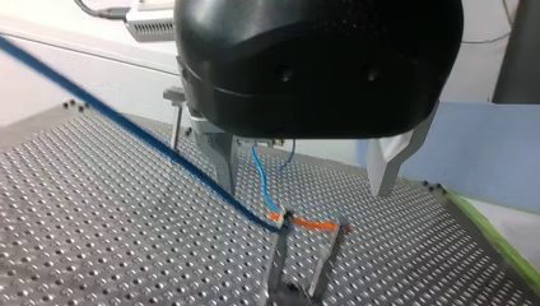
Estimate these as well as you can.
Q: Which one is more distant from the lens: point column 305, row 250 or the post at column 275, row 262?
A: point column 305, row 250
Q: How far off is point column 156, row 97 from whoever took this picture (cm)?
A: It's roughly 117 centimeters from the lens.
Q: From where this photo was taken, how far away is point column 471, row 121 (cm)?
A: It's about 88 centimeters away.
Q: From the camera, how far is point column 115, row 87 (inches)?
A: Somewhere near 47 inches.
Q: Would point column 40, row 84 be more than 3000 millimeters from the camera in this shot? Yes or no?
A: No
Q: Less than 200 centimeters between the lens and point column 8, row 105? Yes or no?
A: Yes
